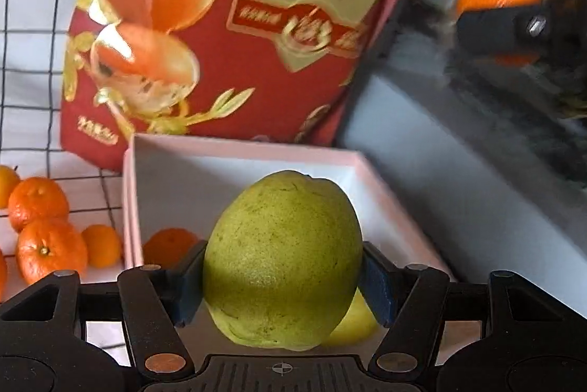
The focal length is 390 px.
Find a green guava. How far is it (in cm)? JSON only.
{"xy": [282, 261], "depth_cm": 10.9}
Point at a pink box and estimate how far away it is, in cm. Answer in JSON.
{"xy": [375, 198], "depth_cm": 32.1}
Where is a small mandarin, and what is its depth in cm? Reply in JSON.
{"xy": [170, 244], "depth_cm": 23.5}
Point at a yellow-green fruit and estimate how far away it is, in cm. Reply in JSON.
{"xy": [353, 324], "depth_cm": 21.4}
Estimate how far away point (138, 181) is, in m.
0.27
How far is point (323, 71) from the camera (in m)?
0.31
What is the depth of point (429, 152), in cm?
32.8
